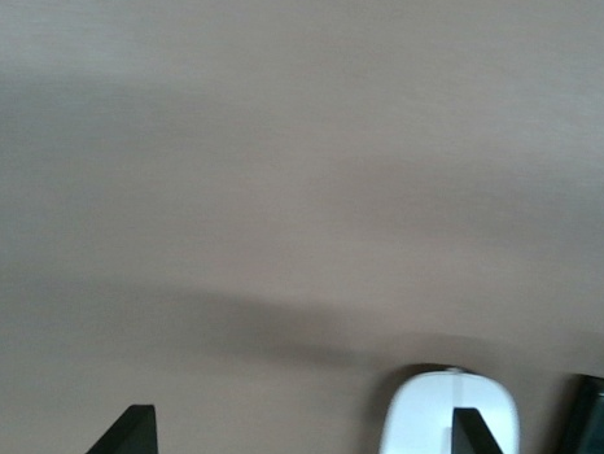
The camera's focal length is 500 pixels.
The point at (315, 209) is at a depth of 8 inches.
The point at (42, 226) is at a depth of 8 inches.
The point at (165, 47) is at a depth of 8 inches.
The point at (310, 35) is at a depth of 8 inches.
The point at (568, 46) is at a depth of 7 inches.
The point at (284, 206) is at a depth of 8 inches.
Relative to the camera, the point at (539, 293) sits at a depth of 8 inches.
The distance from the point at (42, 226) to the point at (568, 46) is 9 inches.
